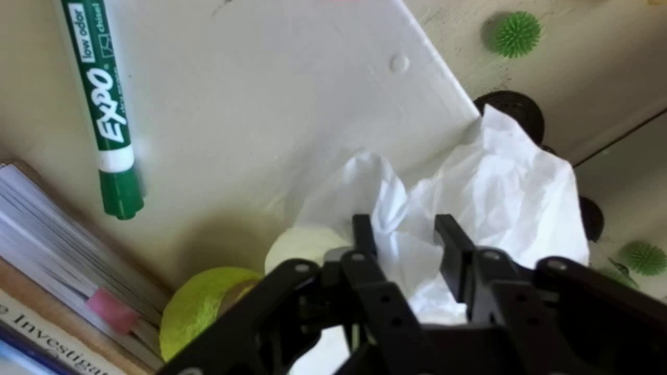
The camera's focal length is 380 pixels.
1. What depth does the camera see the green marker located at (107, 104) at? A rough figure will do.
Approx. 17 centimeters.
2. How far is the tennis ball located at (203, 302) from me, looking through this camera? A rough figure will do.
Approx. 18 centimeters.
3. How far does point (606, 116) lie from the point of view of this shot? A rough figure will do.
Approx. 40 centimeters.
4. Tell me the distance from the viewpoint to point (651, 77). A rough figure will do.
Approx. 38 centimeters.
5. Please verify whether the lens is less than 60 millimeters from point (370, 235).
No.
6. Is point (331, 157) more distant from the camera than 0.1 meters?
Yes.
